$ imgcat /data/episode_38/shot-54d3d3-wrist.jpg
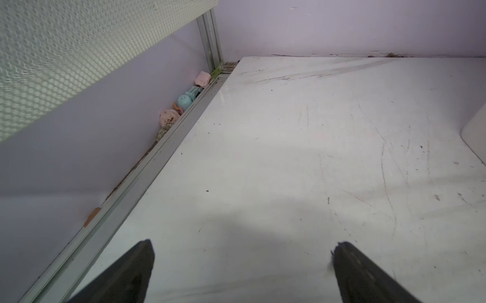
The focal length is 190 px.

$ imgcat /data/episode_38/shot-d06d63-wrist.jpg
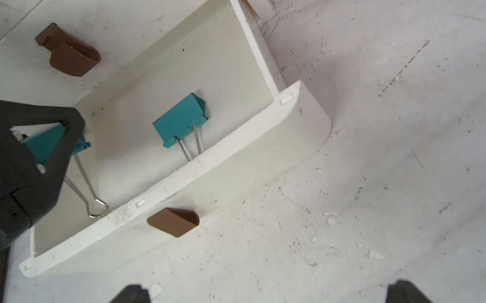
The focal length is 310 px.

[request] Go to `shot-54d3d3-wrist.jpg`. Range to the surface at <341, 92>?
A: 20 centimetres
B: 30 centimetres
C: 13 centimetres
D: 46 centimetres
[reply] B
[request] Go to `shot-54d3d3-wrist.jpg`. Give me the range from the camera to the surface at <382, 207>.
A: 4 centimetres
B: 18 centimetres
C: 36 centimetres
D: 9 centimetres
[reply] B
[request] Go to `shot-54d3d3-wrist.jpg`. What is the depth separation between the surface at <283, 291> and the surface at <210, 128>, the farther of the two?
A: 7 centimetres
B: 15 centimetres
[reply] B
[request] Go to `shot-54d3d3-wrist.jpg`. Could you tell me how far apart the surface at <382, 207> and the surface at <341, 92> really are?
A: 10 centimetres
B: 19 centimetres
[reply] B
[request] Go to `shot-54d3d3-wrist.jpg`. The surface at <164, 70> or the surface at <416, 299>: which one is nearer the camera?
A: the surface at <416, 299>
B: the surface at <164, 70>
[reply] A
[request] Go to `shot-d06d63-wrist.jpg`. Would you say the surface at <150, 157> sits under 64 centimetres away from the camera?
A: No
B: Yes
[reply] B
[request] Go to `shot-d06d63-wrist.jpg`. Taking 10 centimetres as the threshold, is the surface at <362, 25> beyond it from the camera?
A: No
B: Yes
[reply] B
